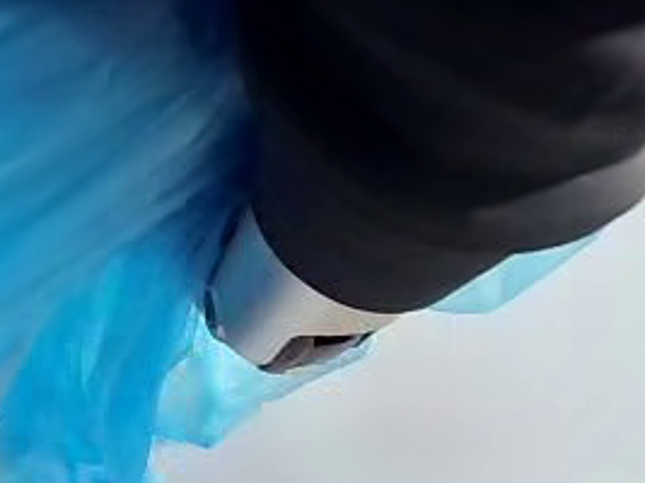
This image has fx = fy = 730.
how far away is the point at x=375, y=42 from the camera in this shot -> Approximately 6.2cm.
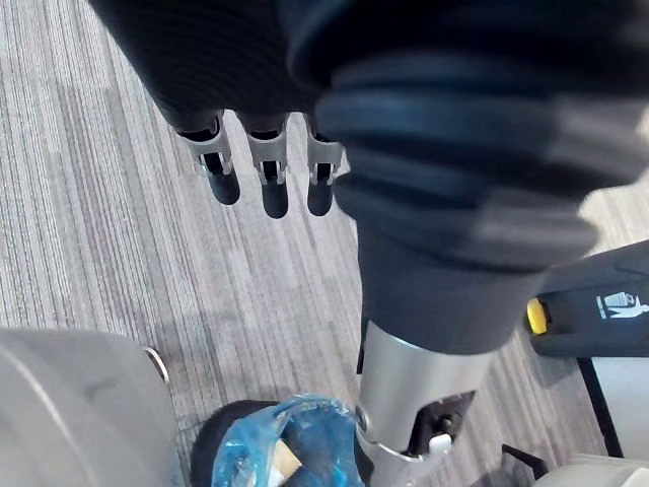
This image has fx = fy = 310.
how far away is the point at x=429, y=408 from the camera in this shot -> Approximately 7.6cm.
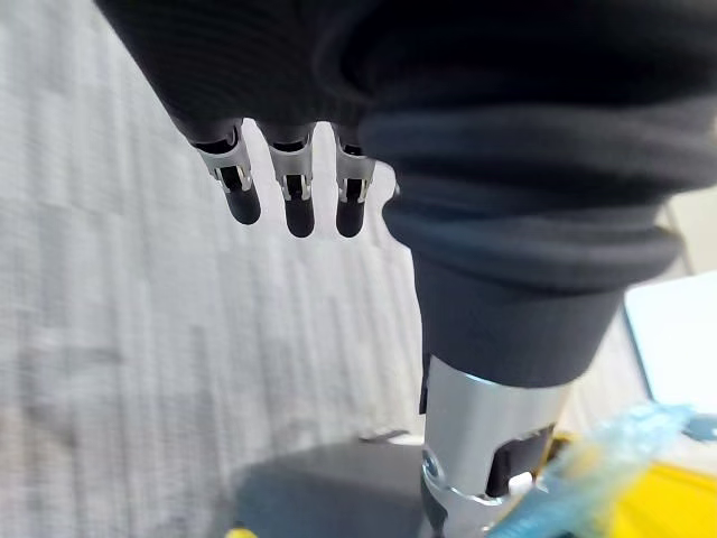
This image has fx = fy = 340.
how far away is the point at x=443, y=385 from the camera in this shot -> Approximately 9.5cm.
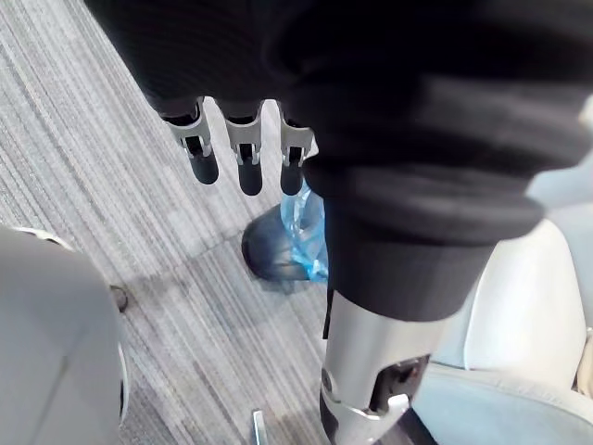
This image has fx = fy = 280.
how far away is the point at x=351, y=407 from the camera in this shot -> Approximately 8.7cm.
